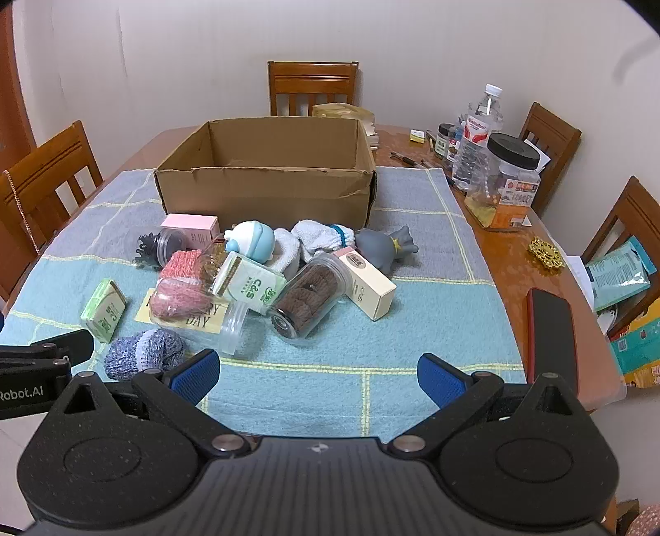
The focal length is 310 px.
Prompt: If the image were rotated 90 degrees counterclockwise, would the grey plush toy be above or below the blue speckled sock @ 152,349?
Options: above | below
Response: above

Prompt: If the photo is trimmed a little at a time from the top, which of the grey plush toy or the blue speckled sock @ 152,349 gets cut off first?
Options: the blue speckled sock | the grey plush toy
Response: the grey plush toy

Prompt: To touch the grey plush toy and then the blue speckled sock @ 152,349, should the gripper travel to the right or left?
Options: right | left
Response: left

